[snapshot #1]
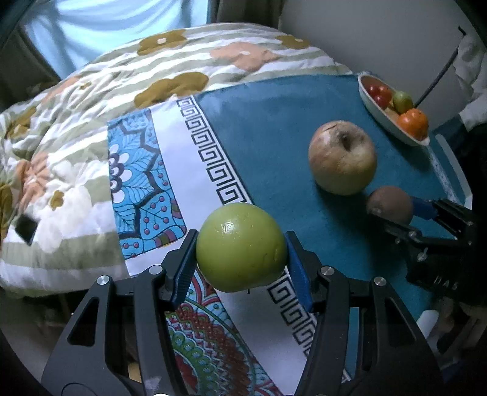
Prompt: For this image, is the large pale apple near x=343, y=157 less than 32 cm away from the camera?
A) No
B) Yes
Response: B)

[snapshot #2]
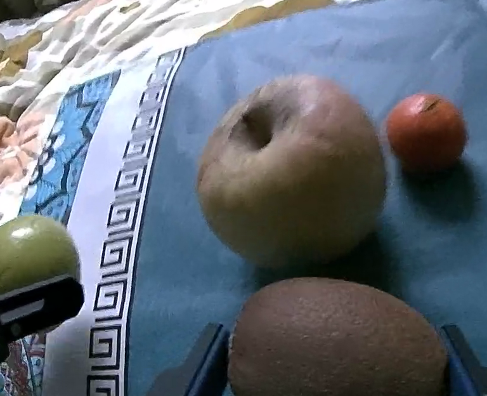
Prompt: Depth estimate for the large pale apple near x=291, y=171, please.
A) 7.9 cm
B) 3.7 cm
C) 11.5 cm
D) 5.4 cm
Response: C)

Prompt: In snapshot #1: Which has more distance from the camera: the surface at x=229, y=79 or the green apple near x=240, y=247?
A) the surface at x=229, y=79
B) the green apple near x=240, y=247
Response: A)

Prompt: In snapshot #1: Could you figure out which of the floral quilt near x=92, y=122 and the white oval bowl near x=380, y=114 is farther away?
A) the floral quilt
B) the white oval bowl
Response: A)

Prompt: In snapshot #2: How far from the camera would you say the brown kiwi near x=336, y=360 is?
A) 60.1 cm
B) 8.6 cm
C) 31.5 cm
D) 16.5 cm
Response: B)

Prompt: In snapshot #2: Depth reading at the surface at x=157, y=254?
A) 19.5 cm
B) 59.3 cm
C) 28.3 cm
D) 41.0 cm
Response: A)

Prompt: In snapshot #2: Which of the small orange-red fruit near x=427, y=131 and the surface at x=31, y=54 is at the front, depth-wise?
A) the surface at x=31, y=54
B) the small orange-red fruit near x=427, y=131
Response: B)

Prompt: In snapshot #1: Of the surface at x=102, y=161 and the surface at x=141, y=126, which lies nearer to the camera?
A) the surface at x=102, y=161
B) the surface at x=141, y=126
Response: A)

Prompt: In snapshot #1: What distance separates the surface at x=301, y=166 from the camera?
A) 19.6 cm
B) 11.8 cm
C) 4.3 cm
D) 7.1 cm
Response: A)

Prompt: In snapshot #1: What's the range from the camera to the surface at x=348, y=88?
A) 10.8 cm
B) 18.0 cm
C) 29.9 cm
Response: C)

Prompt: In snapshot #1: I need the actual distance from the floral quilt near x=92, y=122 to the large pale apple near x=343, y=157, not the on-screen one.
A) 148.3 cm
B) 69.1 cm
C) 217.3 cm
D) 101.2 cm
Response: B)

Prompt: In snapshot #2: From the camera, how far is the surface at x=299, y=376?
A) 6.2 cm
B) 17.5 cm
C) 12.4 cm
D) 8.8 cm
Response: D)

